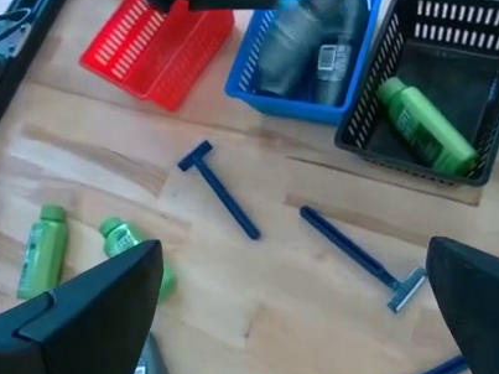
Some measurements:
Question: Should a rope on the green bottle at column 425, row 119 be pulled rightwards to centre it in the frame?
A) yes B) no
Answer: B

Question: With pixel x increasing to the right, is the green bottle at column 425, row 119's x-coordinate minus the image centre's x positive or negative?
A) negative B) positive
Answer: B

